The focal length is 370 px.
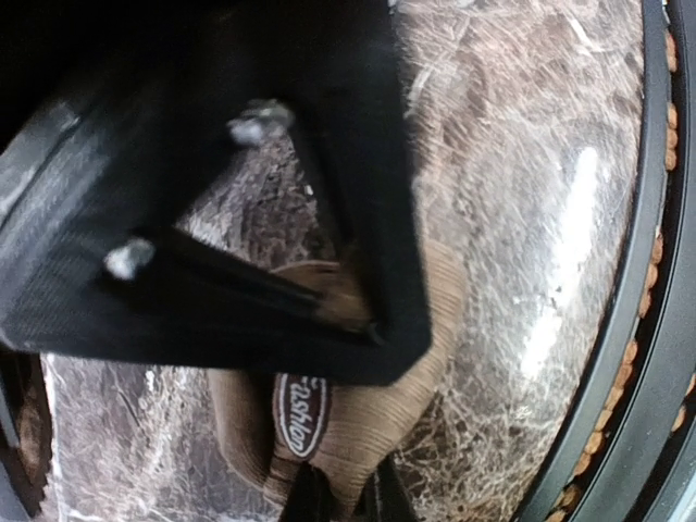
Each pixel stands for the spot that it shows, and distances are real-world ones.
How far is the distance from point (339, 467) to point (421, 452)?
40 millimetres

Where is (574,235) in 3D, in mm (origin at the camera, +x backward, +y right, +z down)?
(-94, 69, -8)

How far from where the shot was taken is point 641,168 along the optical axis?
89mm

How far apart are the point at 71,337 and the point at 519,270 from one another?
0.340 feet

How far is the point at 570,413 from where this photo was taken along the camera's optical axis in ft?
0.290

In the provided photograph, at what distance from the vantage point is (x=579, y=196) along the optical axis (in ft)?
0.310

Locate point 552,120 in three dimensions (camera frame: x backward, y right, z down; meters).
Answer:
(-0.098, 0.067, -0.045)

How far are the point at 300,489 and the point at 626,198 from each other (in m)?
0.118

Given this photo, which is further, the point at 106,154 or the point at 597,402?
the point at 597,402

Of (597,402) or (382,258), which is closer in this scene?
(382,258)

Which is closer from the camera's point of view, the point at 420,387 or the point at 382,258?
the point at 382,258

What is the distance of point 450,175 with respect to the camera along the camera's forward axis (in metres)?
0.106

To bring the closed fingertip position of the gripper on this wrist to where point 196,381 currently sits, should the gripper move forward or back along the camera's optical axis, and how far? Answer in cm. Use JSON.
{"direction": "forward", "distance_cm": 3.2}

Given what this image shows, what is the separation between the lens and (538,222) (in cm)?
9.7

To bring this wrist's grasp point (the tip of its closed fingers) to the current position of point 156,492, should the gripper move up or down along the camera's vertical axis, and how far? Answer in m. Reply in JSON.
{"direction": "down", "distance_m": 0.045}

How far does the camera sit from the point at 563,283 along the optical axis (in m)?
0.094

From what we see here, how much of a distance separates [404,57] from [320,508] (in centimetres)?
13.2

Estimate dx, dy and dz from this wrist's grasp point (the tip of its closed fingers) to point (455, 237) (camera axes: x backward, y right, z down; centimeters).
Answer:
(-1.3, 3.1, -5.9)

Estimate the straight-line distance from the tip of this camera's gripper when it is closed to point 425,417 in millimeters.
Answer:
26

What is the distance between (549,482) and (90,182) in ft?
0.420

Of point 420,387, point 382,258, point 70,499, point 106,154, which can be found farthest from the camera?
point 70,499

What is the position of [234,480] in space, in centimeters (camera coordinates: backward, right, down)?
(-11.5, -3.7, 7.8)

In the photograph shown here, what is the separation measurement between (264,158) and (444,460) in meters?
0.114

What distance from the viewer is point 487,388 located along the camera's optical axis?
0.096 metres

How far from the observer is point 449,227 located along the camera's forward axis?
0.105 meters

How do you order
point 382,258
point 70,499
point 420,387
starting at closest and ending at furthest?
point 382,258, point 420,387, point 70,499

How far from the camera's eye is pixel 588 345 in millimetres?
89
